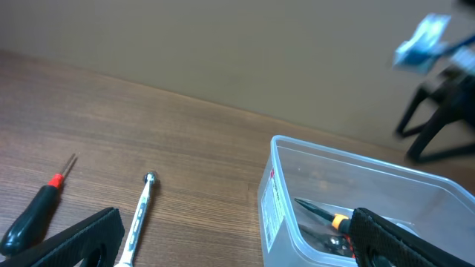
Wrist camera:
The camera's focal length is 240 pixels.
Input: What side-to-side motion aligns the claw with the container at (346,181)? In cm, please. Roughly is fine.
Output: right by 17 cm
Input: How far laterally do the gripper fingers have to travel to be aligned with the wrench at (151,178)? In cm, please. Roughly is fine.
Output: left by 11 cm
Input: The screwdriver at (27,229): nearer than 11 cm to the end effector's fingertips? (yes/no)
Output: no
Input: Along the approach axis only, how far from the fingertips to the container at (346,181)? In cm, please. Roughly is fine.
Output: approximately 23 cm
Input: Along the tool's pointing axis, how far past the tip is the wrench at (151,178)? In cm, please. Roughly is fine.
Output: approximately 18 cm
